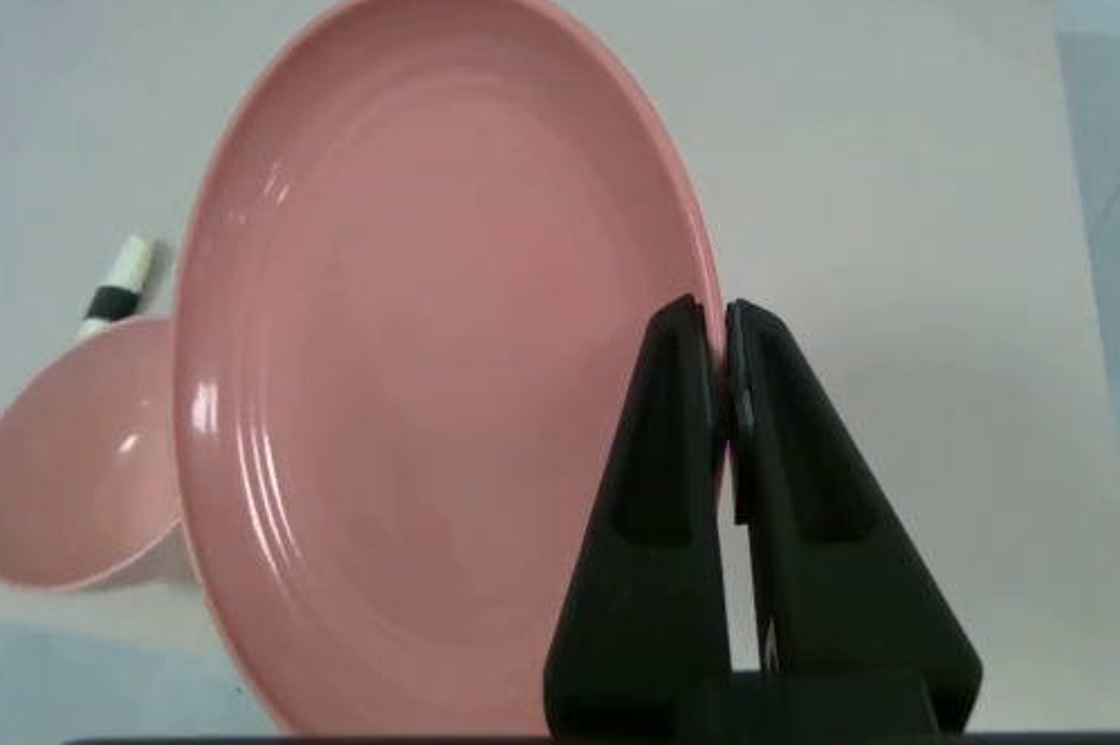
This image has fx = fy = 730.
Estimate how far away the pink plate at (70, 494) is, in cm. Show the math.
True span: about 12.7 cm
Edge pixels: (64, 356), (75, 587)
Span in the image = sqrt((75 - 64)^2 + (587 - 356)^2) = 231 px
Distance from the camera = focal length * true span / span in the image = 730 * 12.7 / 231 = 40.1 cm
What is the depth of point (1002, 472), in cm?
34.4
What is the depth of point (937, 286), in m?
0.397
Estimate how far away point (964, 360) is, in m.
0.374
